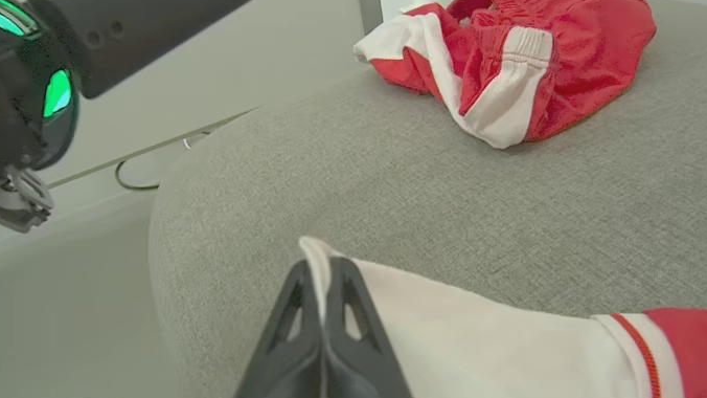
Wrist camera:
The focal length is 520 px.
1. If you measured straight from pixel [612, 146] to pixel [54, 101] with a ruler, what would you get, in cm? Leave out the unit.
25.0
2. pixel [401, 239] or pixel [273, 39] nearer to camera
pixel [401, 239]
3. How far does pixel [704, 241] lie from the point of view of this shot, in cm? Leave out the unit.
19.9
4. How far does pixel [331, 45] lie from the point of view of this shot, in cm? Leave out the unit.
115.7
